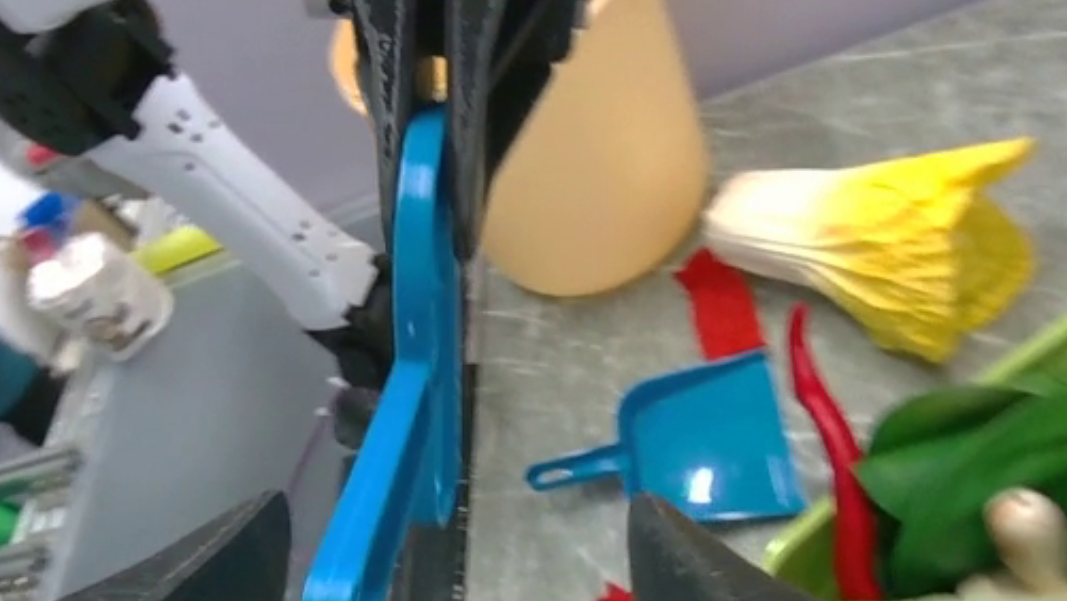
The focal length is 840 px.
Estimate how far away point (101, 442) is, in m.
0.94
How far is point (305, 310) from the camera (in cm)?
60.8
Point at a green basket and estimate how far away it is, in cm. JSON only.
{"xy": [799, 553], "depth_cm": 44.8}
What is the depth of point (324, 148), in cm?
89.5
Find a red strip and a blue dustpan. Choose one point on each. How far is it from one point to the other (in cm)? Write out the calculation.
Red strip: pixel (718, 290), depth ≈ 64.5 cm
Blue dustpan: pixel (699, 444), depth ≈ 58.9 cm
Difference in the image plane ≈ 11.9 cm
Depth difference = 64.5 − 58.9 = 5.6 cm
Distance = √(difference in the image plane² + depth difference²) = √(11.9² + 5.6²) = 13.2 cm
